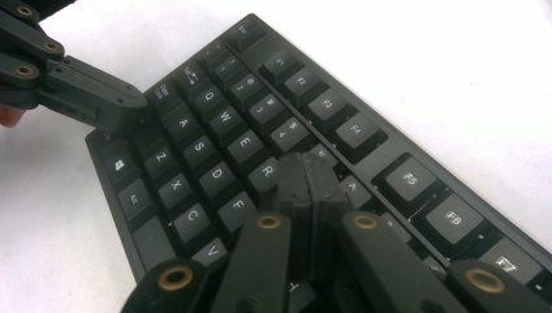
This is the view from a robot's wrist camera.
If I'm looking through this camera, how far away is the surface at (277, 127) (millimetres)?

132 mm.

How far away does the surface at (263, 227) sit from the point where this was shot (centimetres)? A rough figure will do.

7 cm.

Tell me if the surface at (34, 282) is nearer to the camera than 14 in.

Yes.

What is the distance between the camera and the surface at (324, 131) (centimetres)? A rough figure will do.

13 cm.

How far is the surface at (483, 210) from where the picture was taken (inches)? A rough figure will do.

4 in.

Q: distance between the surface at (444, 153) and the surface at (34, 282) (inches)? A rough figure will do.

9 in.

